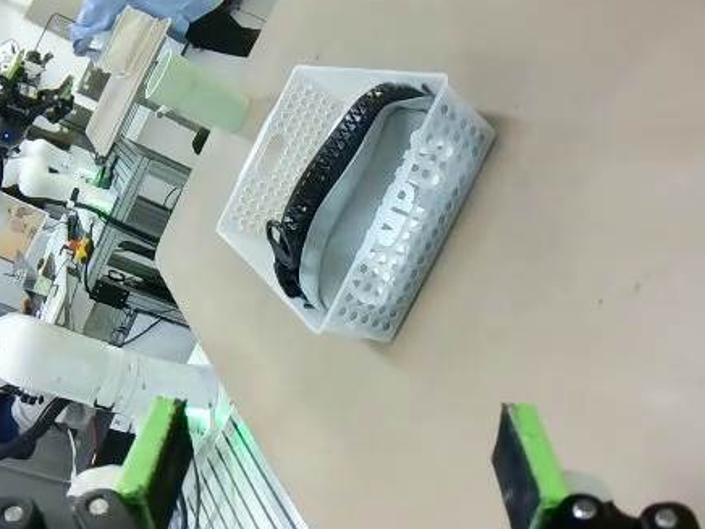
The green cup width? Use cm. About 8.1 centimeters.
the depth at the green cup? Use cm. About 88.8 centimeters.
